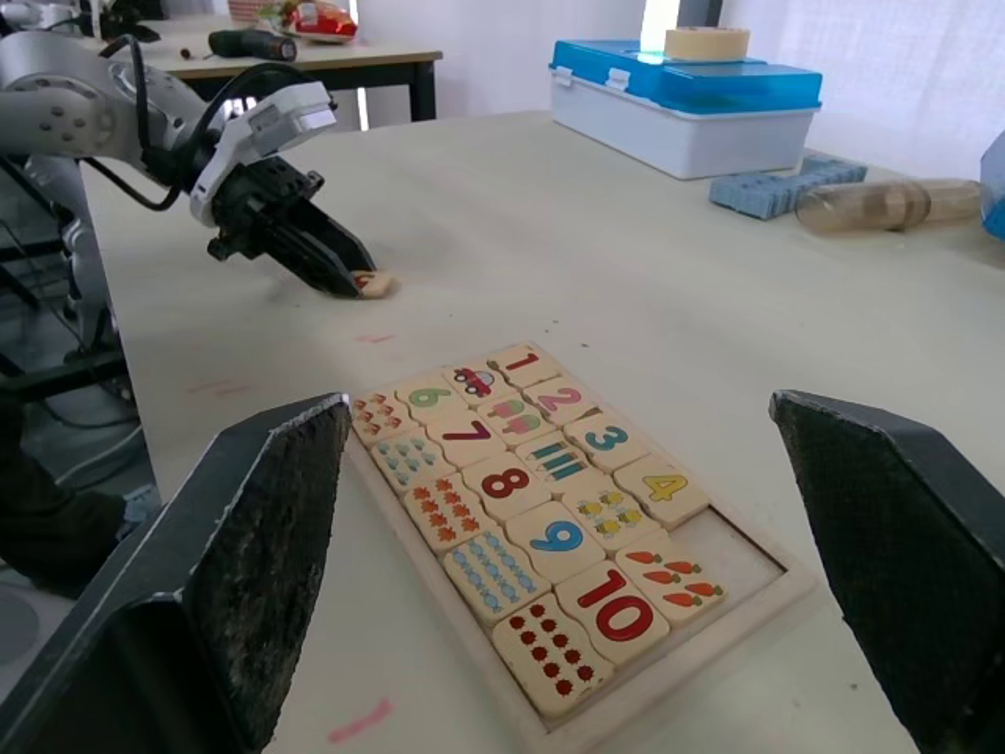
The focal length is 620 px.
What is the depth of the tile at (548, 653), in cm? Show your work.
Actual span ≈ 3.6 cm
Opposite edges: (516, 612), (583, 698)
Span in pixels = √((583 − 516)² + (698 − 612)²) = 109 px
Distance = focal length × actual span / span in pixels = 620 × 3.6 / 109 = 20.5 cm
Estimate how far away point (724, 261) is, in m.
0.470
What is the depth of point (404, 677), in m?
0.203
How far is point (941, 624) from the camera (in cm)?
6.5
